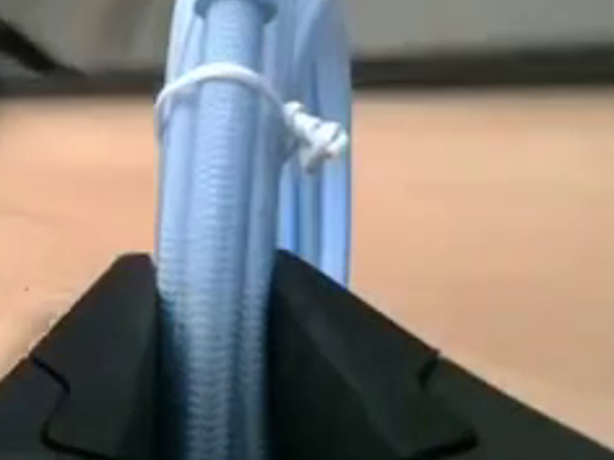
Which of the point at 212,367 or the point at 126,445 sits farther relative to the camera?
the point at 212,367

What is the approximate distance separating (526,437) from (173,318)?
4.0cm

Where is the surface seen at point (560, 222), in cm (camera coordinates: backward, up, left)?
(-45.6, 0.6, -12.1)

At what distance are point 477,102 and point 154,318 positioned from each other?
17.66 inches

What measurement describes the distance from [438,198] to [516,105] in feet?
0.22

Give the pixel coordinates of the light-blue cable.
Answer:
[232,58]

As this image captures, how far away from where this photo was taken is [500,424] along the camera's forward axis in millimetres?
68

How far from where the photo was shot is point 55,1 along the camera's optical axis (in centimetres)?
259.0

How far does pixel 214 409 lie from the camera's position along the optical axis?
9.0 cm

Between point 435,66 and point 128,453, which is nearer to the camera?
point 128,453

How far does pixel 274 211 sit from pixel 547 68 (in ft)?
1.37

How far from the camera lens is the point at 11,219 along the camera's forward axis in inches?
27.35

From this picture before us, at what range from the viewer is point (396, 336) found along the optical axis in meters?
0.08

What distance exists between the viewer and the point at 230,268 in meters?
0.09

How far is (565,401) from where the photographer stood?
0.42 m

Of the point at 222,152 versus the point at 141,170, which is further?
the point at 141,170

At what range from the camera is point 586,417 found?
40.9 cm

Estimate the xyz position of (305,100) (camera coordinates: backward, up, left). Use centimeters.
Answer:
(-11.6, 1.8, 0.1)
